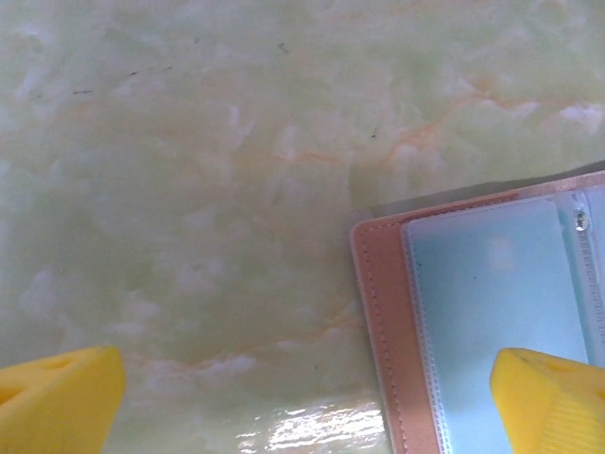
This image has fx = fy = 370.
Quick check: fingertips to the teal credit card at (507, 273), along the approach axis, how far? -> around 1.2 inches
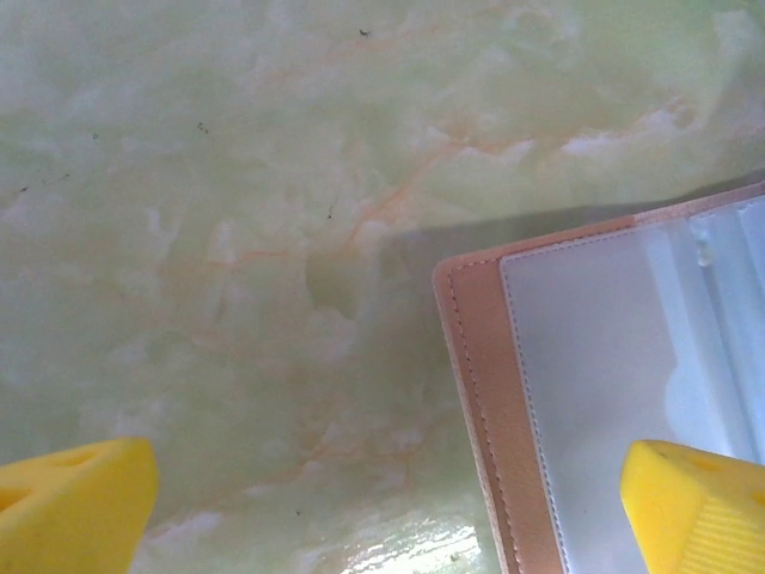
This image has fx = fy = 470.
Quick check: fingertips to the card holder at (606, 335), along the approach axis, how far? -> around 1.5 inches
